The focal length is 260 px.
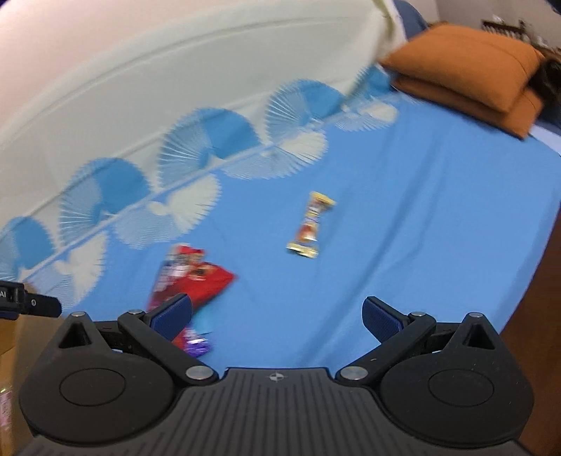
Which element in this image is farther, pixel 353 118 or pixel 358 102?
pixel 358 102

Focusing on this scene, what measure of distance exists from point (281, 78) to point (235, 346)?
2.179 feet

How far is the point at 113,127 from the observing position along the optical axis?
50.2 centimetres

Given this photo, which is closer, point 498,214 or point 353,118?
point 498,214

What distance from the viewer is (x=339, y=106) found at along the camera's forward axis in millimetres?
708

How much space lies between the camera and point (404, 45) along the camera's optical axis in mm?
675

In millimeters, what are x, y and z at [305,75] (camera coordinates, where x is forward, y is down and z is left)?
(655, -462, -80)

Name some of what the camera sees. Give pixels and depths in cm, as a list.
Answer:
- yellow-ended wrapper (310, 226): 40.6 cm
- sheet (420, 210): 37.6 cm
- red pouch (203, 280): 37.9 cm
- cream cover (175, 70): 52.2 cm

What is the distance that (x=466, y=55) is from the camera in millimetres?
476

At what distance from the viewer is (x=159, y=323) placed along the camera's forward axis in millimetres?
95

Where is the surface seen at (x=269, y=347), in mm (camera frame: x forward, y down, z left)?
(293, 133, 9)

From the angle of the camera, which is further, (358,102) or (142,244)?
(358,102)

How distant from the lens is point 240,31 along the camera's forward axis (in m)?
0.546

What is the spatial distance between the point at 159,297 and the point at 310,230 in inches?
10.27

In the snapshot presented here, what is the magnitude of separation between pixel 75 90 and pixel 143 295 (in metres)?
0.533

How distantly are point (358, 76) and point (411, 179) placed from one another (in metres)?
0.487

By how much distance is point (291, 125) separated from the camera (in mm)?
674

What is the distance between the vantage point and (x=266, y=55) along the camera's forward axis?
59.8 centimetres
